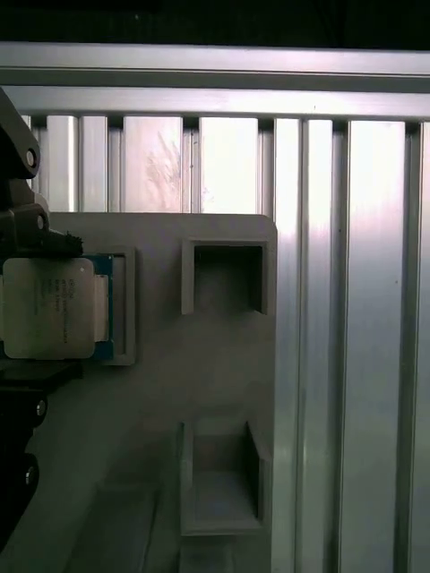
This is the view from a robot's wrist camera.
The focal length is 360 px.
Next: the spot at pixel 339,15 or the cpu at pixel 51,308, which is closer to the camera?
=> The cpu at pixel 51,308
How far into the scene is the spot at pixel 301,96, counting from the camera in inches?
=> 7.3 inches
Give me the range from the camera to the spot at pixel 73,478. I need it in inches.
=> 7.3 inches
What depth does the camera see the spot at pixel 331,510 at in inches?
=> 7.7 inches
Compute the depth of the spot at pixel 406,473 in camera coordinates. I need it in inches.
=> 7.7 inches
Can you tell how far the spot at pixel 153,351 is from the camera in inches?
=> 7.2 inches
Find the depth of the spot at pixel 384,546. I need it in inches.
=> 7.7 inches
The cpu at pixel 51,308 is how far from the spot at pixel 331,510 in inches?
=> 7.2 inches
